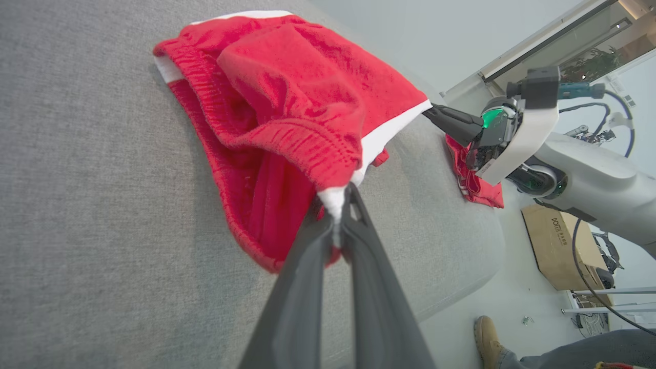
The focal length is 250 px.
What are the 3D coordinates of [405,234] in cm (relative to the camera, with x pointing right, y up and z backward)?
(9.2, -7.1, -29.7)

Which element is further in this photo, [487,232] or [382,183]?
[487,232]

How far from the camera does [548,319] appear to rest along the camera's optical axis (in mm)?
1716

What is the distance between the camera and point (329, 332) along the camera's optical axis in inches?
7.95

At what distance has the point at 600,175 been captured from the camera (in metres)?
0.235

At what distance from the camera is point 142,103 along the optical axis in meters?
0.160

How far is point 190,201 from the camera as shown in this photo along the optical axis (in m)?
0.159

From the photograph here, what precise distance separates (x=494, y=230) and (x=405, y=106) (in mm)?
415

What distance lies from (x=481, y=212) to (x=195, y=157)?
52.4cm

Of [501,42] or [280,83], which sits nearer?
[280,83]

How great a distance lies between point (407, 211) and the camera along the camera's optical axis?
314 millimetres

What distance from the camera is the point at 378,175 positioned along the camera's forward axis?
0.973 feet

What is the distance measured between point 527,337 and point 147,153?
2.032 metres

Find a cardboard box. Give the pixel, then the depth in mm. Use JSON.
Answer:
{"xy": [560, 245], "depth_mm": 1836}

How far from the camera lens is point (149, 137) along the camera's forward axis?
0.156m

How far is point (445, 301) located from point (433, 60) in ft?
3.144

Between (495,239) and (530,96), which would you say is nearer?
(530,96)

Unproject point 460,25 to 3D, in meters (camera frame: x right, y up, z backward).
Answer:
(0.464, 0.531, -0.861)
